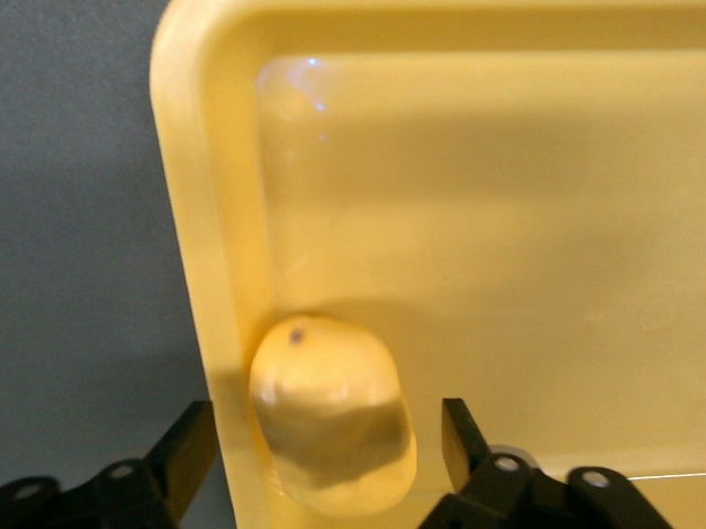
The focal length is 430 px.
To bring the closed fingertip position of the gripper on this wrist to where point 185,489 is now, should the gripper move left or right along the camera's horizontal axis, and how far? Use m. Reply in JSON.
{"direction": "left", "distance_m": 0.040}

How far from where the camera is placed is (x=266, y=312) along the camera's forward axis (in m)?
0.172

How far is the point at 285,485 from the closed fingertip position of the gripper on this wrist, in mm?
27

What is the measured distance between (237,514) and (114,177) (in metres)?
0.156

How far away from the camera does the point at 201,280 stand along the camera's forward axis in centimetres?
14.6

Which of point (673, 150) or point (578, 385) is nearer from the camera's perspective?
point (673, 150)

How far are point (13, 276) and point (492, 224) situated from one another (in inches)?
7.68

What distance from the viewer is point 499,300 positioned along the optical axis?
18.5 cm

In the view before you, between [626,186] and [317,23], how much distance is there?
13.2cm

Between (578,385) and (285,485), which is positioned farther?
(578,385)

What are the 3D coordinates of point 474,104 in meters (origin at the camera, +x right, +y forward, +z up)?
(0.042, 0.152, 0.059)

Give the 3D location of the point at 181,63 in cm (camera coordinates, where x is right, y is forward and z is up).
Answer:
(-4.9, 11.8, 5.7)

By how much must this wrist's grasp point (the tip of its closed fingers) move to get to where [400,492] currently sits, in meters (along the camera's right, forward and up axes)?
(0.028, 0.005, -0.026)

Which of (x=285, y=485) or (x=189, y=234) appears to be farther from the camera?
(x=285, y=485)

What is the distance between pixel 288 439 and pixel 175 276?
0.266ft

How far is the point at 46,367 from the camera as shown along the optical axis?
19.1cm

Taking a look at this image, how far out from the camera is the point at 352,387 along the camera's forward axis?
0.142 m

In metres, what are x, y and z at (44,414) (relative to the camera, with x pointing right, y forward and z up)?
(-0.148, 0.201, -0.069)

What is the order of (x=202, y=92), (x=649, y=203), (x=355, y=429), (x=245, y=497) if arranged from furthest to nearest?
(x=245, y=497), (x=649, y=203), (x=355, y=429), (x=202, y=92)

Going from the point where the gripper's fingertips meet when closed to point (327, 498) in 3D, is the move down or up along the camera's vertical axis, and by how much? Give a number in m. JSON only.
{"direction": "down", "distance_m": 0.023}

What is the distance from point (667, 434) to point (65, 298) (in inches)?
11.82

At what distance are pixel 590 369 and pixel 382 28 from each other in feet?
0.580

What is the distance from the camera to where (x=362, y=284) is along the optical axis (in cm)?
17.8

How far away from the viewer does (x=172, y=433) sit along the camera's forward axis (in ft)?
0.417

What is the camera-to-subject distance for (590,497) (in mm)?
93

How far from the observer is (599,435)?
0.222 m

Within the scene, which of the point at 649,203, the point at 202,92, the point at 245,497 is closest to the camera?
the point at 202,92
